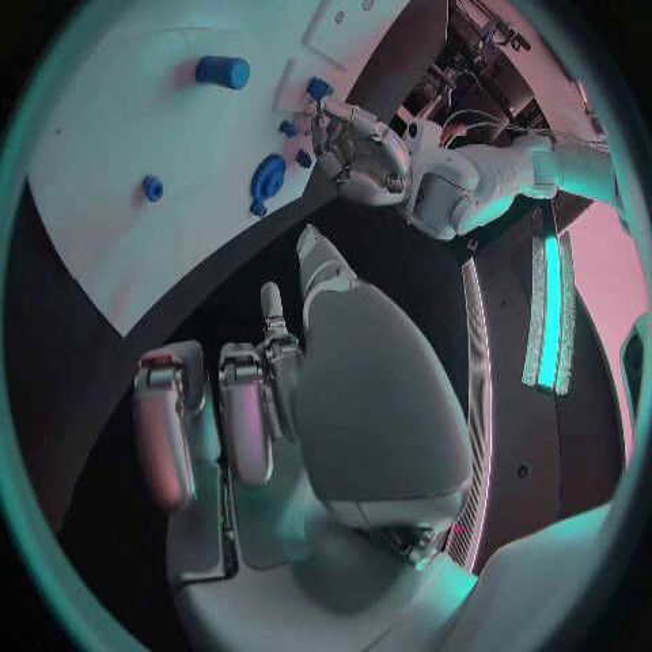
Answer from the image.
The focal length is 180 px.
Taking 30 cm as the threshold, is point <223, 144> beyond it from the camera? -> nope
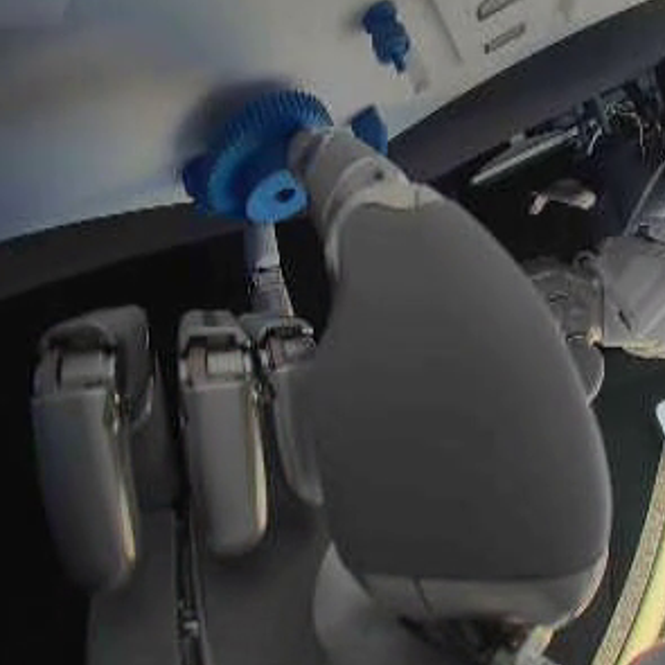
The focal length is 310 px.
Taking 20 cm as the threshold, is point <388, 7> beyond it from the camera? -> nope
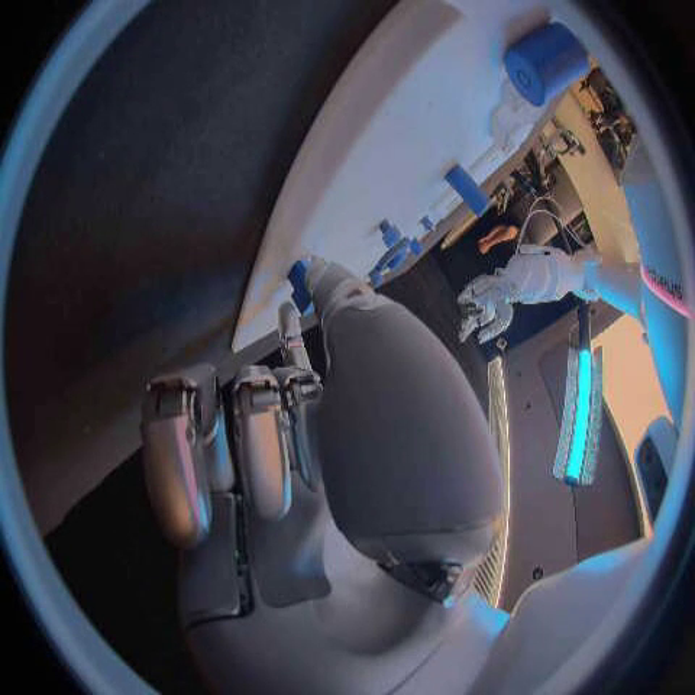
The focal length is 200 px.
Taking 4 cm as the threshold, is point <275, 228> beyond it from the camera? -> yep
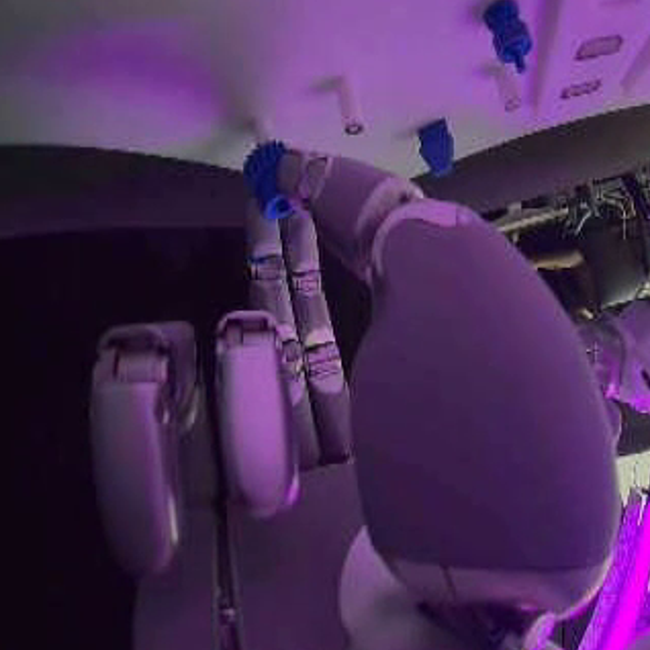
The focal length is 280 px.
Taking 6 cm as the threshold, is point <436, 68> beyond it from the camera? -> yep
